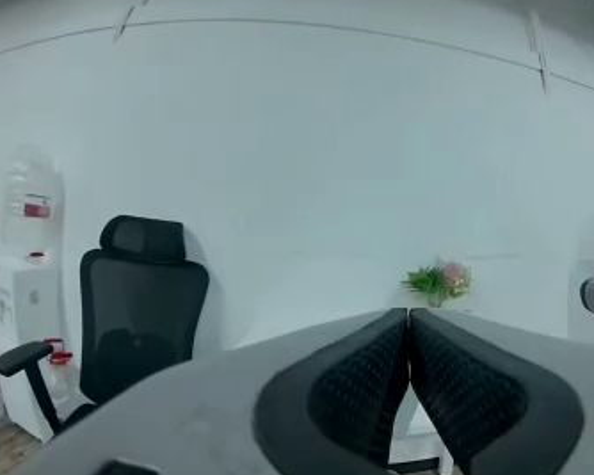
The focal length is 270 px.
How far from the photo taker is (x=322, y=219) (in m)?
1.075

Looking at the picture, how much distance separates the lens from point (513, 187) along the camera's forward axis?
0.933m

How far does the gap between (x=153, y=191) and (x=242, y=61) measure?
688 mm

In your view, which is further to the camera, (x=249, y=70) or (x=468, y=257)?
(x=249, y=70)

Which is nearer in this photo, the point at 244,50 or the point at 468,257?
the point at 468,257

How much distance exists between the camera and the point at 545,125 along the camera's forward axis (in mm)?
885

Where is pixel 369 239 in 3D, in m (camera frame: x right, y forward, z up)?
(0.278, 1.048, -0.012)

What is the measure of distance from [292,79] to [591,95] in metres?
1.804

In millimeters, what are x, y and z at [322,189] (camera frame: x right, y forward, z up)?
(97, 1075, 189)

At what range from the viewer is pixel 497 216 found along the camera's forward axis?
0.952m

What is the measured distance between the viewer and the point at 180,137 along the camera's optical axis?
1.163 meters

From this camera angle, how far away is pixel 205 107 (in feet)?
3.762

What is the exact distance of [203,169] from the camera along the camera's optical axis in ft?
3.758

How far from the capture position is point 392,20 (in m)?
1.016

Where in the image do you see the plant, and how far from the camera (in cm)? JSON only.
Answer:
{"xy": [436, 285], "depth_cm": 88.7}

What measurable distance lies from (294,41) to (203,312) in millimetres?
1238

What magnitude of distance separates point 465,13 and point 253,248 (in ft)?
5.398

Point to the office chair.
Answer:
(134,317)
